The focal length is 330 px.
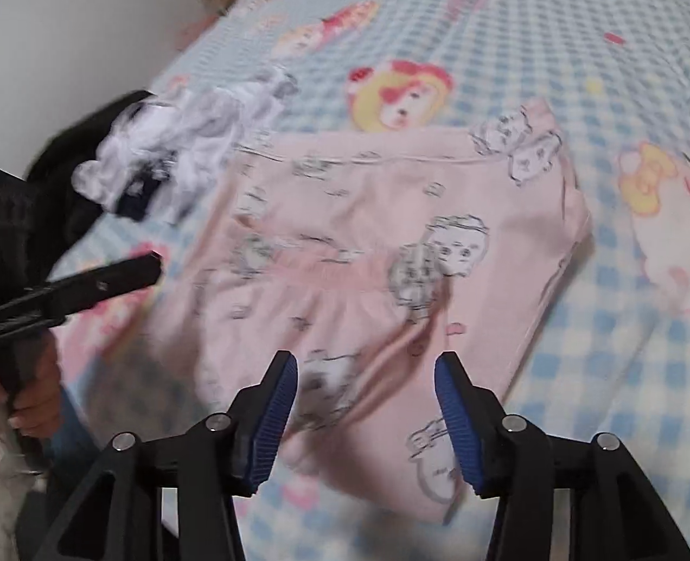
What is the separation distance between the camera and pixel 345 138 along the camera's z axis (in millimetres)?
254

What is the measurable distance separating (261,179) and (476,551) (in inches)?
11.41

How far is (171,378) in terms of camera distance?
0.22 metres

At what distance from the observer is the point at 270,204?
0.808 ft

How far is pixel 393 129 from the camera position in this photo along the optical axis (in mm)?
256

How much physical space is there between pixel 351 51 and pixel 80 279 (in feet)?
1.31

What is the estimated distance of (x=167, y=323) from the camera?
23.2cm

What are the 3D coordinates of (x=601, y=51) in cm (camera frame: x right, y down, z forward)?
(28.7, -26.1, 22.3)

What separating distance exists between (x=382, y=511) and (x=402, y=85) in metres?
0.34

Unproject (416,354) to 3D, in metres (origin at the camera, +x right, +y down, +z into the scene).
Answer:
(0.035, 0.036, 0.158)

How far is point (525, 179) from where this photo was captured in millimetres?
170

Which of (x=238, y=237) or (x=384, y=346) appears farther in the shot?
(x=238, y=237)

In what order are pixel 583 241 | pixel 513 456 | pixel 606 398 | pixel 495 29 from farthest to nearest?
pixel 495 29, pixel 583 241, pixel 606 398, pixel 513 456

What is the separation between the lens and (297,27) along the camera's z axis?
21.45 inches

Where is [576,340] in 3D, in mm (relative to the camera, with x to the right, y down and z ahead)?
(113, 30, 133)

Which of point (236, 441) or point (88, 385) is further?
point (88, 385)

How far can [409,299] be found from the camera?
0.17 metres

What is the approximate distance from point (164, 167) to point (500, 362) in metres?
0.40

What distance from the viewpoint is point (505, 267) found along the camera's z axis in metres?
0.16

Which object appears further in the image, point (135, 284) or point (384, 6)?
point (384, 6)

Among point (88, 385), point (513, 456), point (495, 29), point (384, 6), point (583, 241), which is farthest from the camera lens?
point (384, 6)

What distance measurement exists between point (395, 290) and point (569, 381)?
3.93 inches

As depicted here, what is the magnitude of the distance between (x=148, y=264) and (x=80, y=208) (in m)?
0.40
